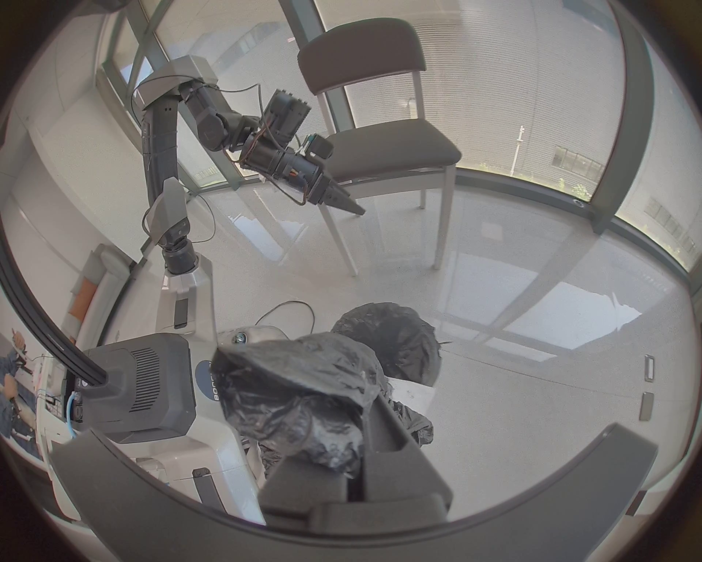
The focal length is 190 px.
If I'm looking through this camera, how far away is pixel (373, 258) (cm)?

79.5

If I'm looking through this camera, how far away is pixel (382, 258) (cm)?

78.1

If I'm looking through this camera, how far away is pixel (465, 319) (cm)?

56.5

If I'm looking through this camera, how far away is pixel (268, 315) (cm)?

78.8

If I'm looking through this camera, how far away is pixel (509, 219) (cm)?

70.5

